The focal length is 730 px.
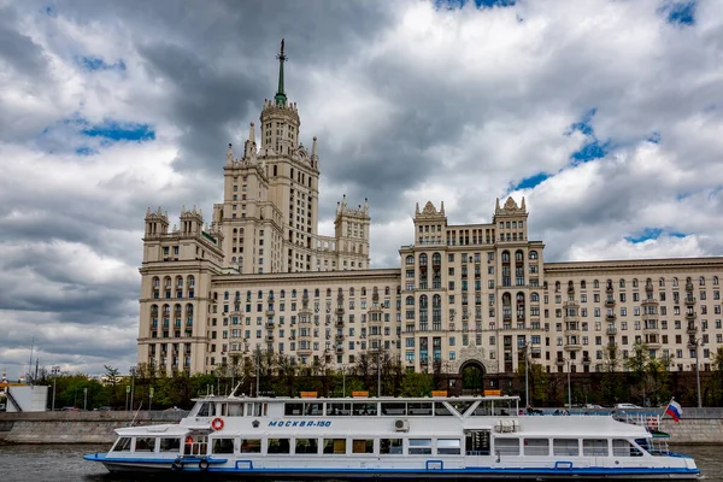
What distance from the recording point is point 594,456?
48844mm

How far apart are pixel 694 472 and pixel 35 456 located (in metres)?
58.1

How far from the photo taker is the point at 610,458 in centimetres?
4856

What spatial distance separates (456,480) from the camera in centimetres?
4953

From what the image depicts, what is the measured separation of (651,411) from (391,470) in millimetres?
35991

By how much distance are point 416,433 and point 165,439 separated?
1796 cm

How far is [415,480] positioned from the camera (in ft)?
164

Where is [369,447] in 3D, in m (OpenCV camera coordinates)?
(0.54, 14.36, 50.81)

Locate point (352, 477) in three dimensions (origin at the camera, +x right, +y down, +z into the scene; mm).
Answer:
(-621, 16269, 50250)

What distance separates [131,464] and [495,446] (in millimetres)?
25700

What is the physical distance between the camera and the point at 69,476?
54.3m

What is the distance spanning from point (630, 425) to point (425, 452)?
46.3ft

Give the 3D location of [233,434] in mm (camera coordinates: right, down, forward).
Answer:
(-9086, 13693, 51781)

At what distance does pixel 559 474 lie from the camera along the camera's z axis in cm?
4859

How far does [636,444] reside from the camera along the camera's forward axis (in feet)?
160

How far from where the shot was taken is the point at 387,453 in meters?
50.5

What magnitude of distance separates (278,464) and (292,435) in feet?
7.05

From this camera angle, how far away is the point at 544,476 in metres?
48.8
